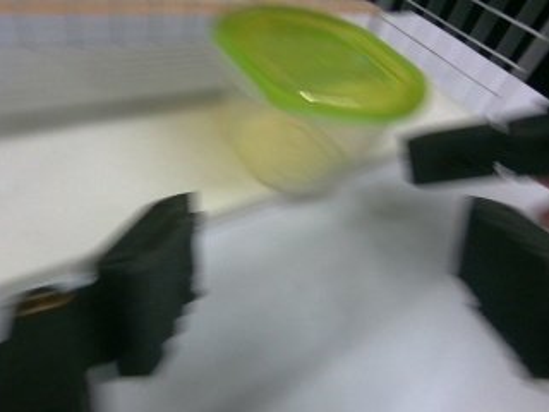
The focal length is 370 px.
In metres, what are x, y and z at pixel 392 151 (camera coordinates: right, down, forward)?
(0.083, -0.038, 0.258)

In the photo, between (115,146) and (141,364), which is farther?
(115,146)

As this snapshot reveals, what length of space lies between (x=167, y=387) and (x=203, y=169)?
0.105 metres

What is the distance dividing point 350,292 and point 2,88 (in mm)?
210

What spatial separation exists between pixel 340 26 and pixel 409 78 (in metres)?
0.052

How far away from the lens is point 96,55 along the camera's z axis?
0.798 ft

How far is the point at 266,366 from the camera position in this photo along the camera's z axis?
151mm

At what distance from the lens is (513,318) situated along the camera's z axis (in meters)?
0.070

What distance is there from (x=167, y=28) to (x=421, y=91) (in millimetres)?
227

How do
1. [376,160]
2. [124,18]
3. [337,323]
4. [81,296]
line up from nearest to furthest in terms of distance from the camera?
1. [81,296]
2. [337,323]
3. [376,160]
4. [124,18]

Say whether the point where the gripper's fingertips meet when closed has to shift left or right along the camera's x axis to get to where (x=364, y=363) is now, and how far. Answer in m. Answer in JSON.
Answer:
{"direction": "right", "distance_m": 0.024}

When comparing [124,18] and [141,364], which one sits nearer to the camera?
[141,364]

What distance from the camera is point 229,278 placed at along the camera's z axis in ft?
0.570

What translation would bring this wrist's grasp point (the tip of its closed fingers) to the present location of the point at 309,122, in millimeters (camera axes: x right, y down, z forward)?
(0, -44, 49)

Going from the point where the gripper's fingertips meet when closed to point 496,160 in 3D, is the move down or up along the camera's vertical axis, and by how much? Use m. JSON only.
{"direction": "up", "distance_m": 0.026}

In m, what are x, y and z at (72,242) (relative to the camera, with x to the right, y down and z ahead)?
(-0.081, 0.015, 0.153)

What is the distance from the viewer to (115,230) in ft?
0.530

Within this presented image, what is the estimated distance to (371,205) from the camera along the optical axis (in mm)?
231

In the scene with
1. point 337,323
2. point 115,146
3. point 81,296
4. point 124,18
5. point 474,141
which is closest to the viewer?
point 81,296

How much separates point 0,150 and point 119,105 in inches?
2.48

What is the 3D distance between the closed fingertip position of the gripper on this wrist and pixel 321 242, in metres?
0.090

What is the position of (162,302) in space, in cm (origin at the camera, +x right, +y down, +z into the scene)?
(-2.0, 1.8, 6.9)

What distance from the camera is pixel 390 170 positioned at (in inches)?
10.22

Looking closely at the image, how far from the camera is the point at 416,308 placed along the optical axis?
0.186 m

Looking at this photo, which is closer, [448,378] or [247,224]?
[448,378]

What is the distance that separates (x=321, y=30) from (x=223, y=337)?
0.555ft

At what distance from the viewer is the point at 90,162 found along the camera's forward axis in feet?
0.601
